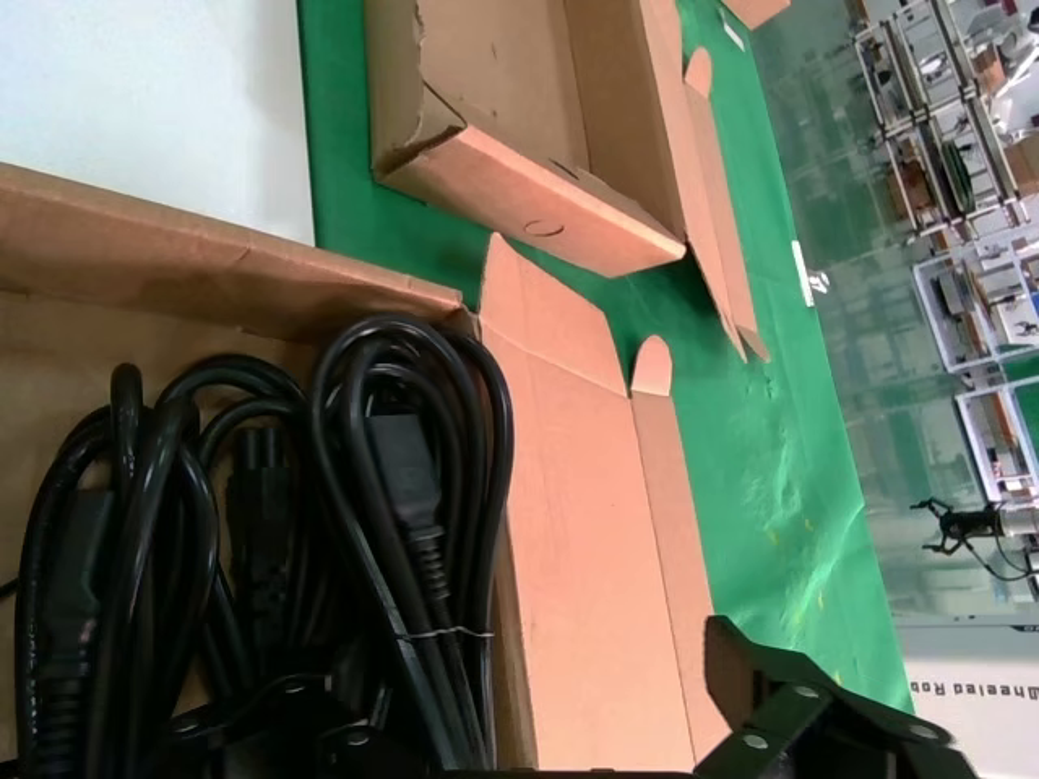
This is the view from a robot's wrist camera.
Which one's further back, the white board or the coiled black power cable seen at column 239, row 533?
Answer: The white board
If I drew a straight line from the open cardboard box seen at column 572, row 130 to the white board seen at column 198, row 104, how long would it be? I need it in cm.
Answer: Approx. 24.3 centimeters
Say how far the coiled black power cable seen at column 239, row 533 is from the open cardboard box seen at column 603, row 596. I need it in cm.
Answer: Approx. 15.0 centimeters
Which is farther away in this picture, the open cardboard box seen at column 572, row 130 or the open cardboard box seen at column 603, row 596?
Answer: The open cardboard box seen at column 572, row 130
